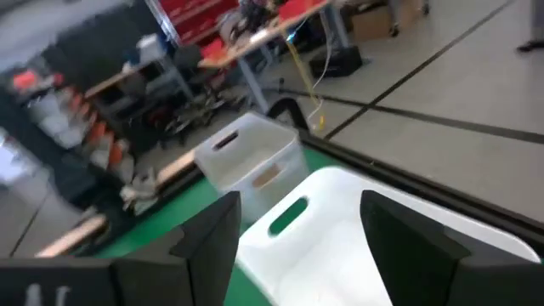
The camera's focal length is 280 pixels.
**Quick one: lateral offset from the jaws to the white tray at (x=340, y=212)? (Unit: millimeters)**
Around 65mm to the right.

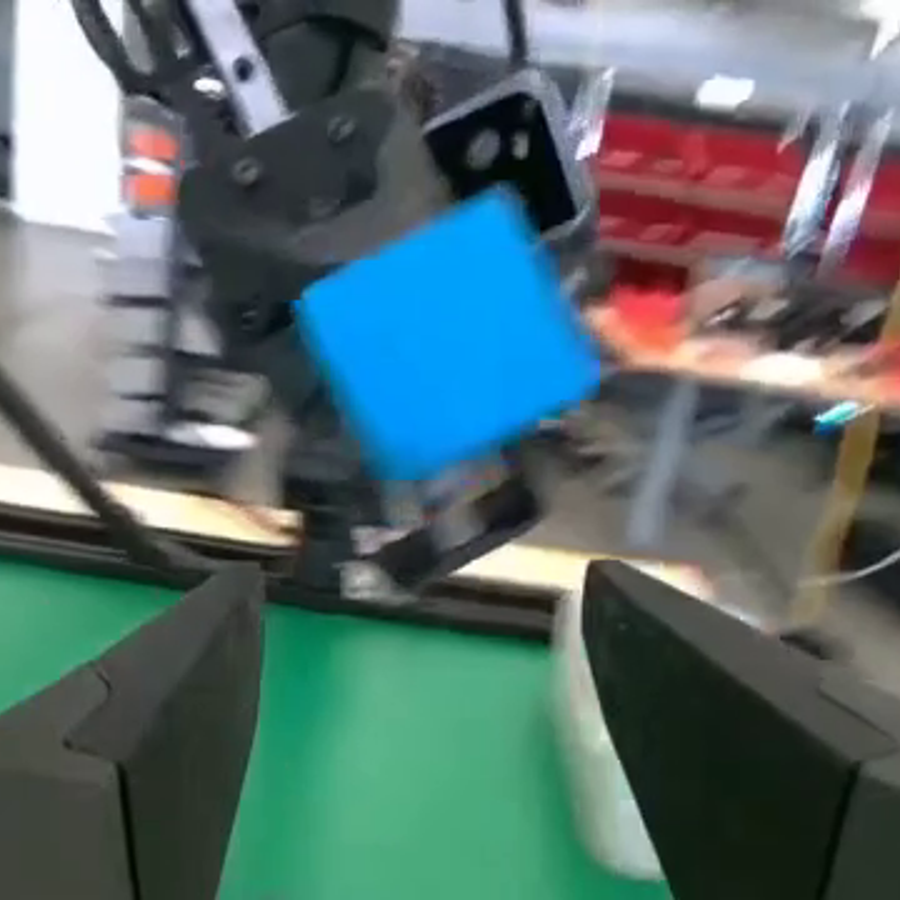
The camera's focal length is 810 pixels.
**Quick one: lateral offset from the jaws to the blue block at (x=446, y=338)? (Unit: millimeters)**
Around 3mm to the right.

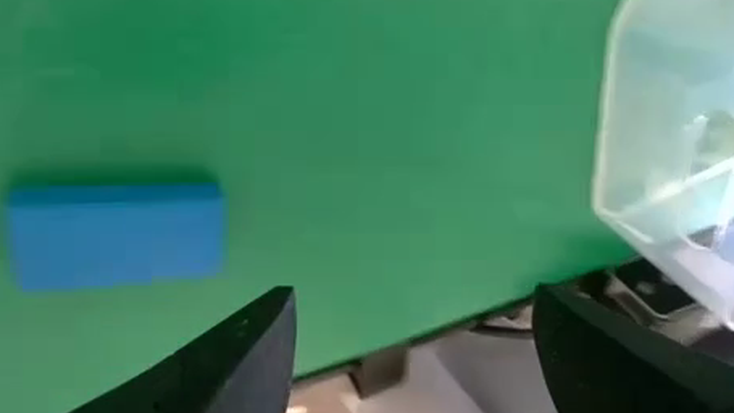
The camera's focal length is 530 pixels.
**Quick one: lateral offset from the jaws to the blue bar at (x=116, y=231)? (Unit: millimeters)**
Around 90mm to the left.

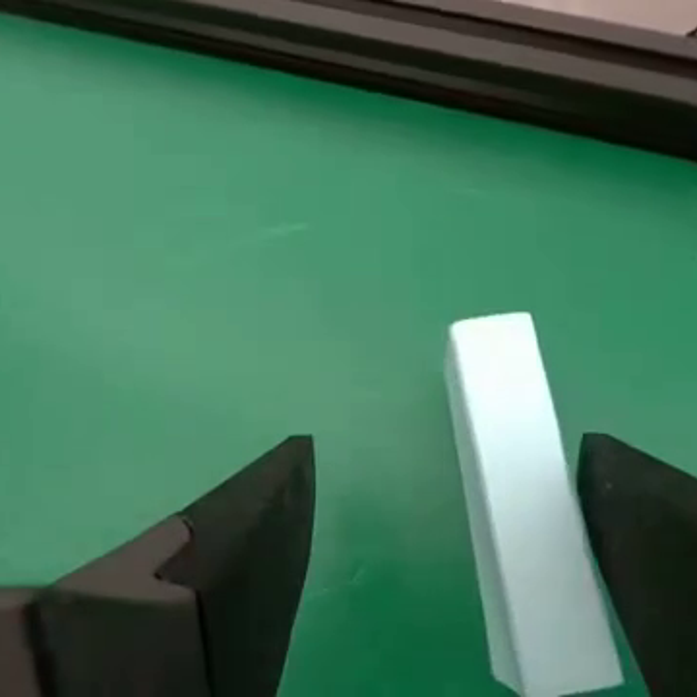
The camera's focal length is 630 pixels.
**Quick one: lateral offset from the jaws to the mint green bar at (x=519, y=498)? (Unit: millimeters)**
Around 13mm to the right.

